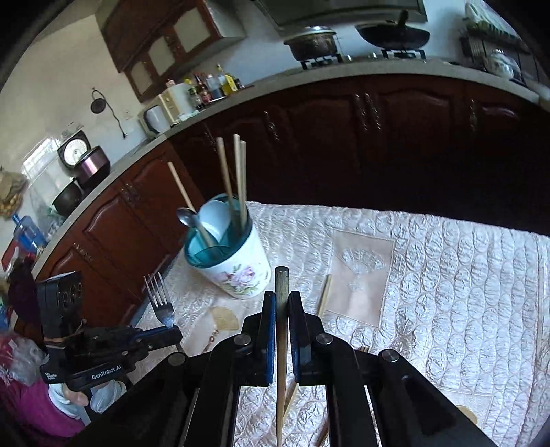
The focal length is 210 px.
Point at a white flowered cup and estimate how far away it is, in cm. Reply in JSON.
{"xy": [243, 275], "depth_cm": 30.6}
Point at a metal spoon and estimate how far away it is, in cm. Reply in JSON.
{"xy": [188, 216], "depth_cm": 32.0}
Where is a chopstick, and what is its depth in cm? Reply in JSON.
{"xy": [281, 292], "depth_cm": 11.3}
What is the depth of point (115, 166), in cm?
104.4
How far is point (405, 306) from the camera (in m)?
0.24
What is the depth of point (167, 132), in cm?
109.2
